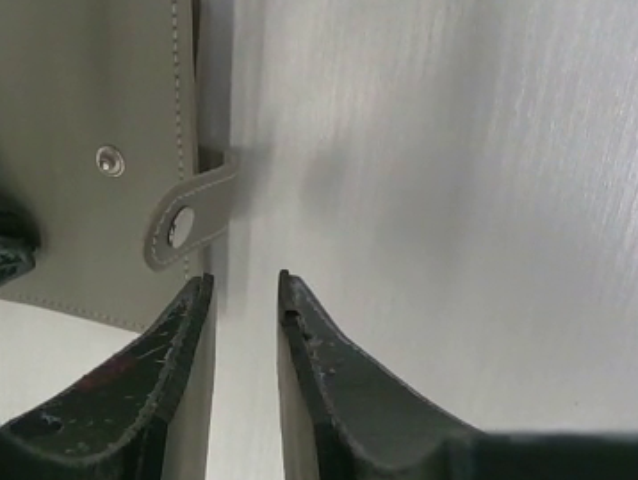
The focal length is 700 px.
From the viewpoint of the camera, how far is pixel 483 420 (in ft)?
0.625

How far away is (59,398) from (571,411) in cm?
13.8

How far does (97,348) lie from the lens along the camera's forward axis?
0.225 meters

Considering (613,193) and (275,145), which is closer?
(613,193)

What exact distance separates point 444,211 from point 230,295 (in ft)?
0.218

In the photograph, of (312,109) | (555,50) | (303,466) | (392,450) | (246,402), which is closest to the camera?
(392,450)

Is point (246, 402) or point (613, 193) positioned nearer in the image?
point (613, 193)

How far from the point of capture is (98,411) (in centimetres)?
7.9

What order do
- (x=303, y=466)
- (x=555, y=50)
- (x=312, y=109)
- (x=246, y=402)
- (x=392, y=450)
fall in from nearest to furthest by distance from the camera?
1. (x=392, y=450)
2. (x=303, y=466)
3. (x=555, y=50)
4. (x=312, y=109)
5. (x=246, y=402)

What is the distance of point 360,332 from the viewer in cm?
19.3

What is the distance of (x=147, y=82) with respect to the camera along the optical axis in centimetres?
16.7

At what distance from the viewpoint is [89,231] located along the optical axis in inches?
7.48

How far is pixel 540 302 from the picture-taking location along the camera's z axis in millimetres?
175

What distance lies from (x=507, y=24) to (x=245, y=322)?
0.107m

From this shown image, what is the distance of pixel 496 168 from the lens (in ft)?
0.548

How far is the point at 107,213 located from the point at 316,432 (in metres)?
0.125

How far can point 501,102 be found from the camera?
0.531ft

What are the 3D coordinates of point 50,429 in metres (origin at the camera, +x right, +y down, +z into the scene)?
(-0.028, 0.020, 0.072)

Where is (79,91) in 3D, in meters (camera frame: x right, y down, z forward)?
(-0.062, -0.038, 0.174)

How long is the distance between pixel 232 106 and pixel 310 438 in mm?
119

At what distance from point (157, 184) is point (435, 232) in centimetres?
7.1

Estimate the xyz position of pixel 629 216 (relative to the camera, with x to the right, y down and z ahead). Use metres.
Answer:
(0.070, -0.005, 0.162)

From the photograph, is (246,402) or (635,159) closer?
(635,159)
